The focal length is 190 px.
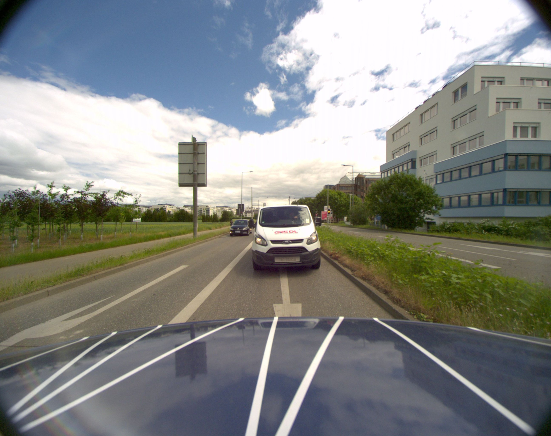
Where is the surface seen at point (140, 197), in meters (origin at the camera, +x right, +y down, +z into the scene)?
(-15.07, -2.54, 21.45)

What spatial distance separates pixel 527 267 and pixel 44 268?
1844cm

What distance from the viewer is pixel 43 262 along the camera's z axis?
10.1 m

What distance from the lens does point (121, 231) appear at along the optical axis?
26.4 metres

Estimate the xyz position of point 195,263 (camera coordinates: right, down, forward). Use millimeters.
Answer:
(-3096, 1640, 7424)

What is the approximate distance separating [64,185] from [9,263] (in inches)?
687

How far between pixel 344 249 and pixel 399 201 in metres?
14.8

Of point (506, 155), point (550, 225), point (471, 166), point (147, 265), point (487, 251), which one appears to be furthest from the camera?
point (471, 166)

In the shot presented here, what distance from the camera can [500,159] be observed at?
2107 cm

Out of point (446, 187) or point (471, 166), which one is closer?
point (471, 166)

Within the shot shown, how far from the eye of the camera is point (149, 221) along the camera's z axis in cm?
7240

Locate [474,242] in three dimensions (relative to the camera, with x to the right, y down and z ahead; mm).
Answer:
(11494, 1287, 11245)

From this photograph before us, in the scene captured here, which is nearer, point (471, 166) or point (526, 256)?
point (526, 256)

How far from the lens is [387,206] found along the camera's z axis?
1985 centimetres

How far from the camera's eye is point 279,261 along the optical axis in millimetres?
4810

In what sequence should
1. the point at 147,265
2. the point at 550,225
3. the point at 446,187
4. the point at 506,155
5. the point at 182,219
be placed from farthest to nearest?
the point at 182,219 → the point at 446,187 → the point at 506,155 → the point at 550,225 → the point at 147,265

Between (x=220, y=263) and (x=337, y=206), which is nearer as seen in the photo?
(x=220, y=263)

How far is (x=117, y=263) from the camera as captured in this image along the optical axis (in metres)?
6.78

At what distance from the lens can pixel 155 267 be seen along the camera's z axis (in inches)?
271

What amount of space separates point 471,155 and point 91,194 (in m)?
45.0

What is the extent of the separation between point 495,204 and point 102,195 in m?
41.0

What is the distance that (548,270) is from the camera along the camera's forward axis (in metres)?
5.74

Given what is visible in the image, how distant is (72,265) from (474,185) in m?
37.1
